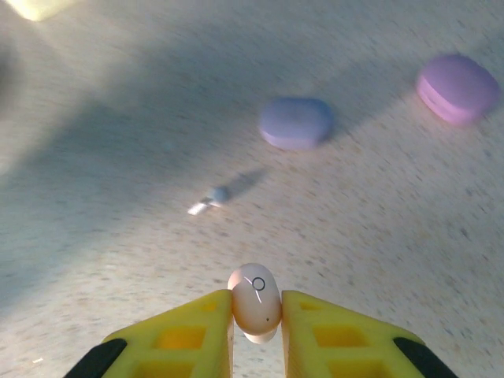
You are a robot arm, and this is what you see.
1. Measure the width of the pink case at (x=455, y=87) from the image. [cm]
5.8 centimeters.
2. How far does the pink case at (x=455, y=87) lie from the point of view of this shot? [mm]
230 millimeters.
